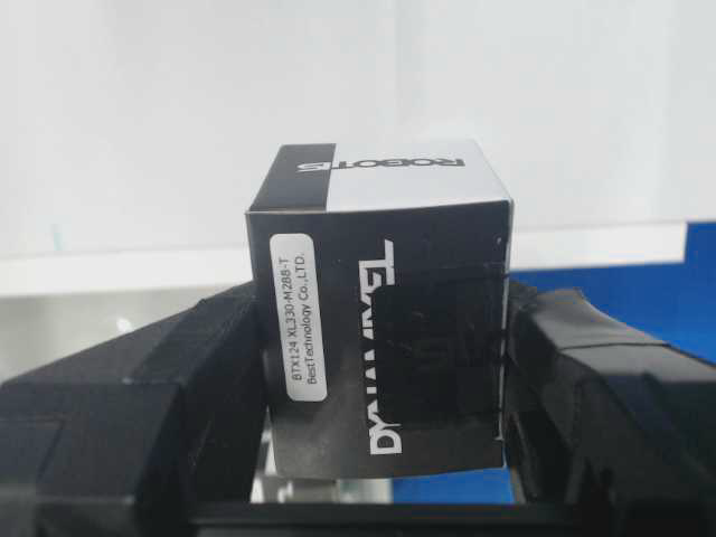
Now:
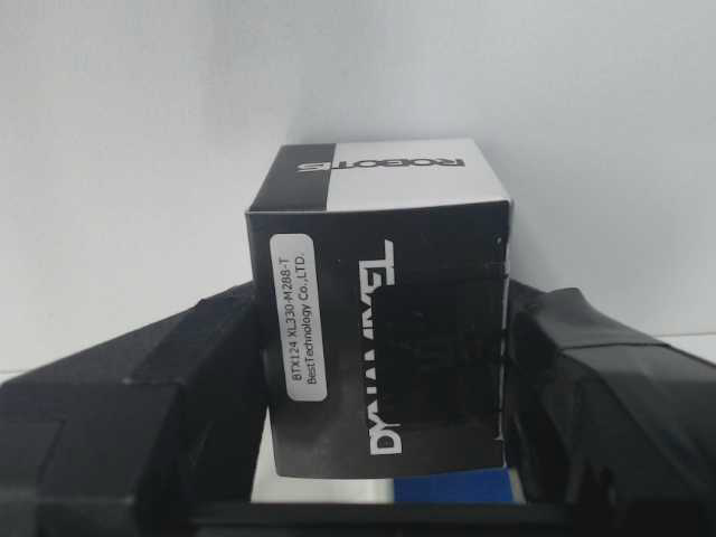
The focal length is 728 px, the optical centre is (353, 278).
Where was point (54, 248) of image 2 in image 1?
[137, 166]
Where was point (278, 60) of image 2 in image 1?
[306, 24]
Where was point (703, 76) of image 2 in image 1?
[612, 36]
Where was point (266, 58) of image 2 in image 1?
[298, 22]
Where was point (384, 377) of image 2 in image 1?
moved
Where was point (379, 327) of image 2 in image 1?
moved
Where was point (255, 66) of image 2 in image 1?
[290, 28]
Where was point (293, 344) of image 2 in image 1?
moved
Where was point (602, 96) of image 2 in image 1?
[540, 51]
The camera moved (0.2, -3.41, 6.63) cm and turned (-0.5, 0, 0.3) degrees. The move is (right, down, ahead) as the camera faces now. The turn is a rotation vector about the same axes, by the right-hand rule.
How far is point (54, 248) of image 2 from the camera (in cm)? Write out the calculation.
Same point in image 1: (137, 166)
Lens distortion: small
Without the rotation = (137, 166) rotated by (0.5, 0, -0.3) degrees = (136, 161)
Disparity in y = 161 − 248 = -87 px
Pixels from centre = 161 − 278 = -117 px
Depth = (focal length × move down − pixels from centre × move ahead) ÷ disparity = (728 × (-3.41) − (-117) × 6.63) ÷ (-87) = (-2482.48 − (-775.71)) ÷ (-87) = -1706.77 ÷ (-87) = 19.6 cm
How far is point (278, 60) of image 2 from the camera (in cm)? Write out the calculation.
Same point in image 1: (306, 24)
Lens distortion: small
Without the rotation = (306, 24) rotated by (0.5, 0, -0.3) degrees = (305, 17)
Disparity in y = 17 − 60 = -43 px
Pixels from centre = 17 − 278 = -261 px
Depth = (focal length × move down − pixels from centre × move ahead) ÷ disparity = (728 × (-3.41) − (-261) × 6.63) ÷ (-43) = (-2482.48 − (-1730.43)) ÷ (-43) = -752.05 ÷ (-43) = 17.5 cm
